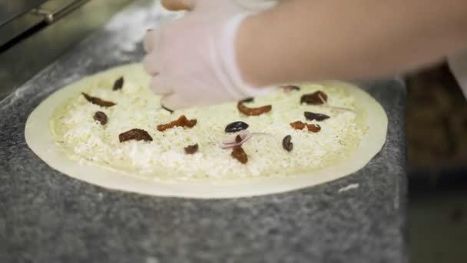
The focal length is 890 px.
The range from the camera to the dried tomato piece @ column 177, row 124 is 83.7 centimetres.
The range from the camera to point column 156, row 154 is 78.7 centimetres.
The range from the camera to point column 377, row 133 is 83.0 centimetres.
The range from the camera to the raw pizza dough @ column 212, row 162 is 77.3 centimetres.
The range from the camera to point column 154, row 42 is 75.3 centimetres.
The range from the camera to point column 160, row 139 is 81.6 centimetres.
